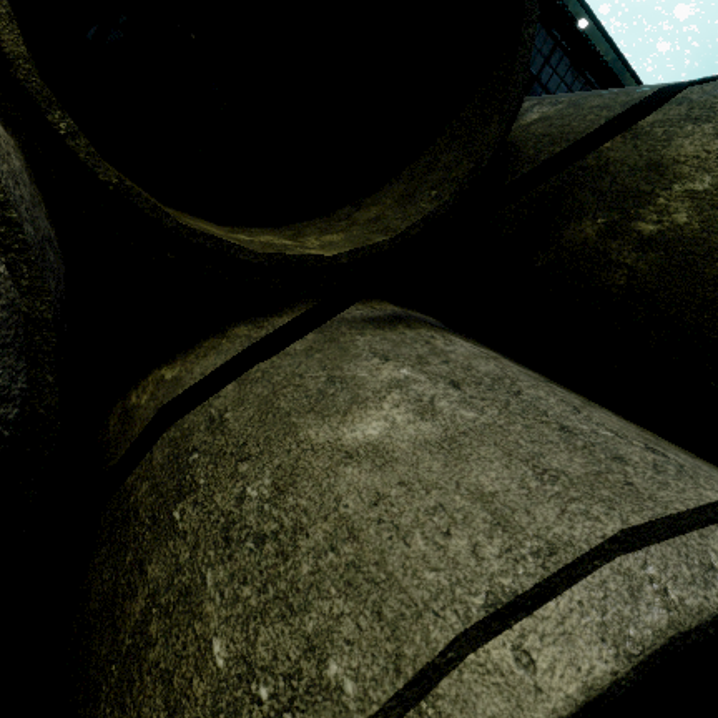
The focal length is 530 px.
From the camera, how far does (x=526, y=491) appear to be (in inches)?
39.0

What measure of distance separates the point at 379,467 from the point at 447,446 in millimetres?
155

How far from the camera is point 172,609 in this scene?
1127 mm

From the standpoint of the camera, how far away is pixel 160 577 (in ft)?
4.02

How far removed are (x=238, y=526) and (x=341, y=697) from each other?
465 millimetres

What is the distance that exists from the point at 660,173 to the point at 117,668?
2124mm

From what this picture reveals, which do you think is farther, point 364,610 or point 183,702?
point 183,702

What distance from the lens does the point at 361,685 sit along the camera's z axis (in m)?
0.79

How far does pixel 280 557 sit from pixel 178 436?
2.22ft

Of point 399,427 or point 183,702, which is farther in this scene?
point 399,427

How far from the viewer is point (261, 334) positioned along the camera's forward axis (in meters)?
1.92

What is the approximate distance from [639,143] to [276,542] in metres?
1.92

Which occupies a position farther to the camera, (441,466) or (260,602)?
(441,466)

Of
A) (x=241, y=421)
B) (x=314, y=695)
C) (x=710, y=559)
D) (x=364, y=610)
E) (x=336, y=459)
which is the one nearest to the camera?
(x=314, y=695)

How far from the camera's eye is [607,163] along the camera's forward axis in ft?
6.61

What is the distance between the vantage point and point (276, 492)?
3.92 ft

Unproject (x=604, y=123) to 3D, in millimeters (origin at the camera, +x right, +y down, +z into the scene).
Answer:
(1013, -973, 2101)

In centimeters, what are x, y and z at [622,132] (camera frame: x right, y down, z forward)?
(104, -90, 200)

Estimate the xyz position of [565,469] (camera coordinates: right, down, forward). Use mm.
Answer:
(410, 218, 1043)

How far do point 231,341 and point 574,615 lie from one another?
143cm

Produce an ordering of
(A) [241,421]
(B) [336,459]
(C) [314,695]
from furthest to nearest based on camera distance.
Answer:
(A) [241,421] > (B) [336,459] > (C) [314,695]

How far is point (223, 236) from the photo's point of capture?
1.94m

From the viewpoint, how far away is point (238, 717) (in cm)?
85
